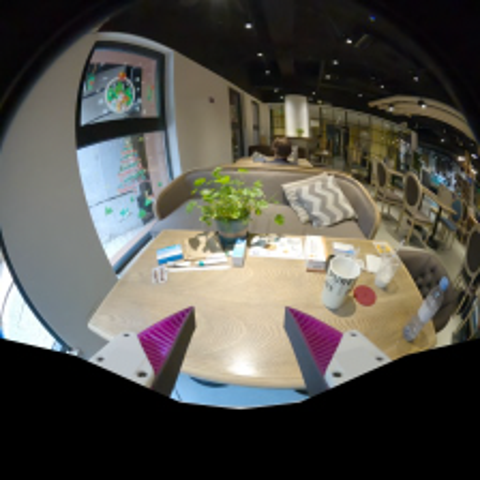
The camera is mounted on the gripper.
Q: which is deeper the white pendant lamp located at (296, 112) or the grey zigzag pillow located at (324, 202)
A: The white pendant lamp
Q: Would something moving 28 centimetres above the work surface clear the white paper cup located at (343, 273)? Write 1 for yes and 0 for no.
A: 1
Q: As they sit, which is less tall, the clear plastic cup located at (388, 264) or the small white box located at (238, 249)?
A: The small white box
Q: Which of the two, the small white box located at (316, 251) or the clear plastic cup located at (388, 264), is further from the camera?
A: The small white box
